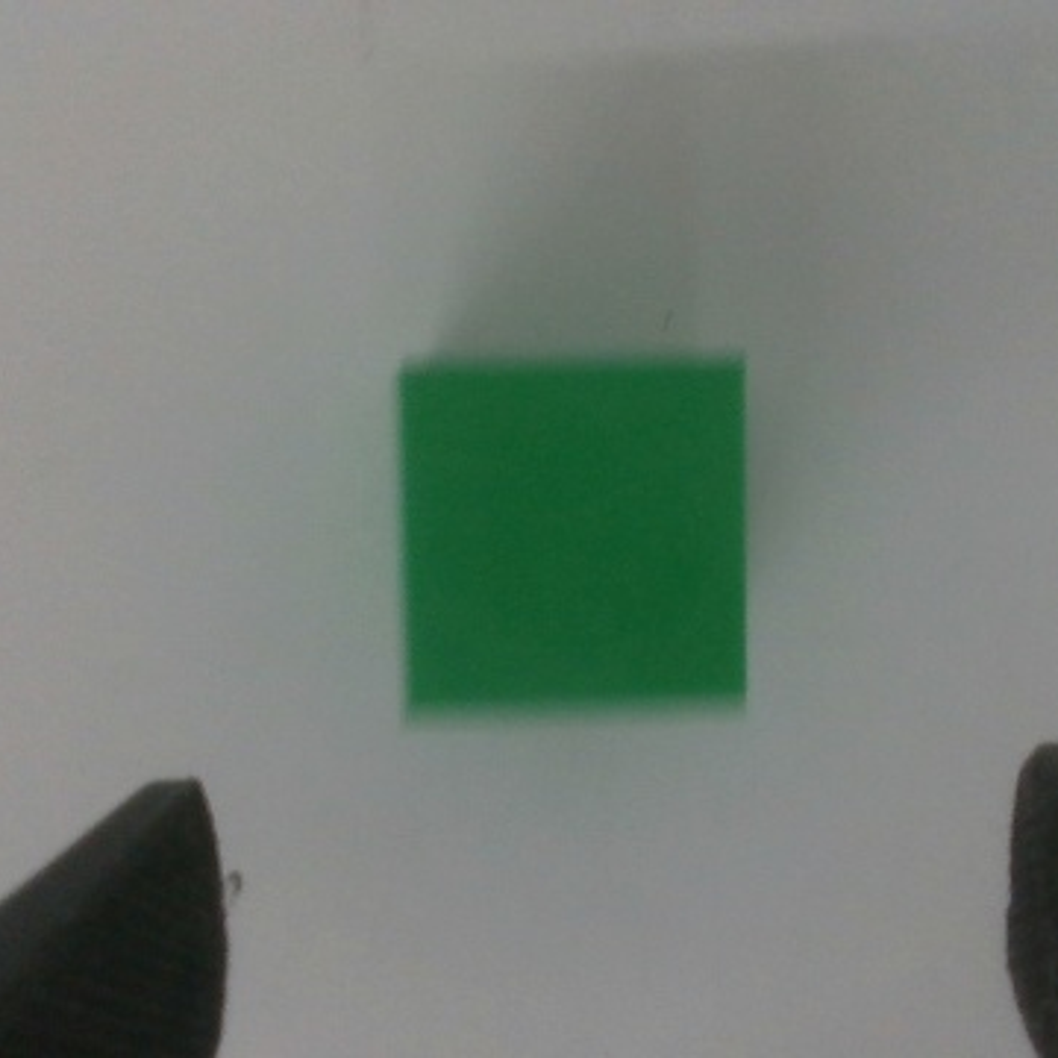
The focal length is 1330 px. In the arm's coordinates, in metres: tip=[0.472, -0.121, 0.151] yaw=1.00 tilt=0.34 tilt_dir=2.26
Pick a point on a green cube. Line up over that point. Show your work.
Green cube: at (574, 556)
Spot straight below the gripper: (542, 677)
Error right in the image ~ 0.001 m
Error up in the image ~ 0.024 m
Image right, in the arm's axes = (cos(yaw), sin(yaw)) = (cos(1.00), sin(1.00)) = (0.540, 0.841)
Image up, in the arm's axes = (-sin(yaw), cos(yaw)) = (-0.841, 0.540)
Move = error right * image right + error up * image up = 0.001 * (0.540, 0.841) + 0.024 * (-0.841, 0.540) = (-0.020, 0.014) m
Goal = tip + move = (0.472, -0.121) + (-0.020, 0.014) = (0.452, -0.107) m
Distance to move = sqrt((-0.020)**2 + 0.014**2) = 0.024 m
Lined up before the move (within 0.02 m)? 0.024 >= 0.02, so no
